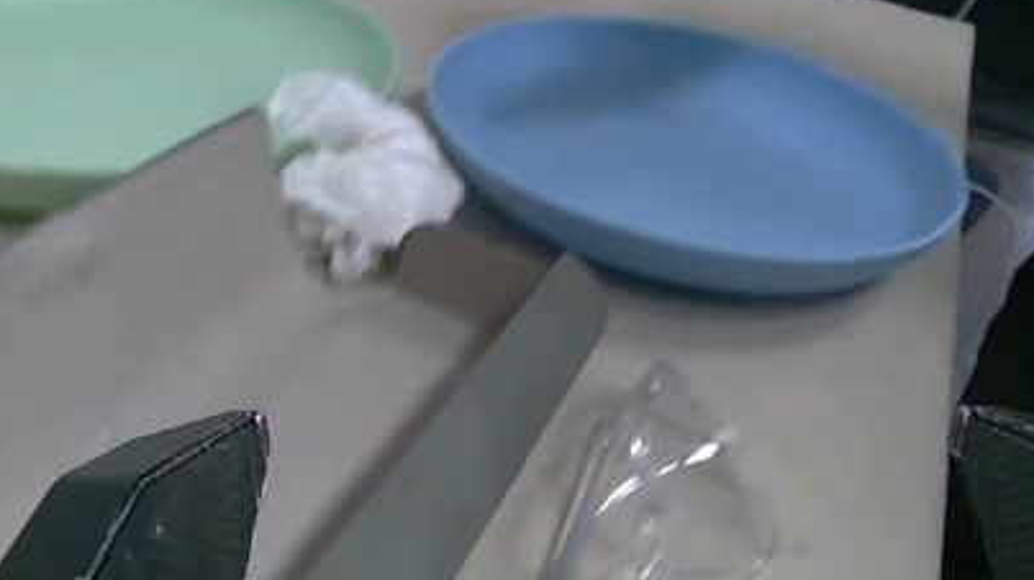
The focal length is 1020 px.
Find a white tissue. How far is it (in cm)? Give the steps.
Position in the image: (368, 175)
Edge pixels: (293, 78), (401, 240)
Span in pixels = √((401 − 293)² + (240 − 78)²) = 195 px
Actual span ≈ 5.7 cm
Distance from the camera = focal length × actual span ÷ span in pixels = 1020 × 5.7 ÷ 195 = 29.8 cm
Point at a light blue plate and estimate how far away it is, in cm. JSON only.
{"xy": [699, 160], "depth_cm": 39.1}
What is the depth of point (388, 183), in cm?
29.2
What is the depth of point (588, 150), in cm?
38.1
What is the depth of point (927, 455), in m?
0.270
